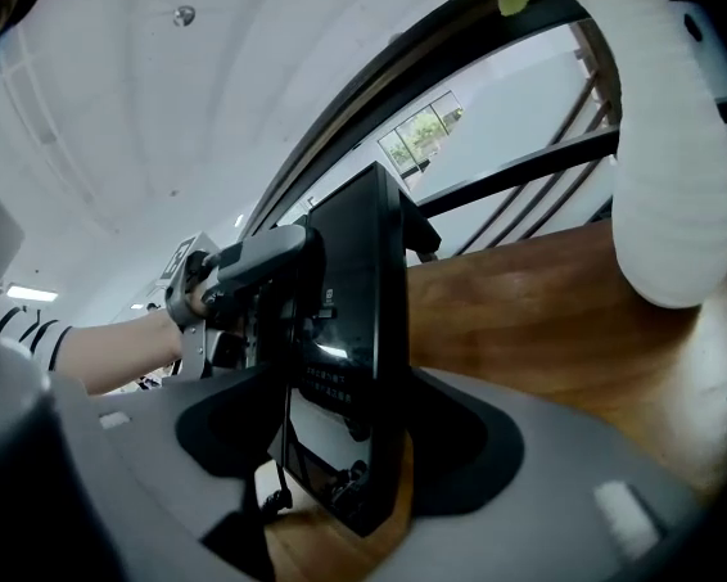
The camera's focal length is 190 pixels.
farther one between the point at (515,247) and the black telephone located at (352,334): the point at (515,247)
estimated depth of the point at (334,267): 11.4 cm
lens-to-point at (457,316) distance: 23.3 cm
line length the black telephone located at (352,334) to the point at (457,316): 18.0 cm
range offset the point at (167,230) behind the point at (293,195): 248.5 cm
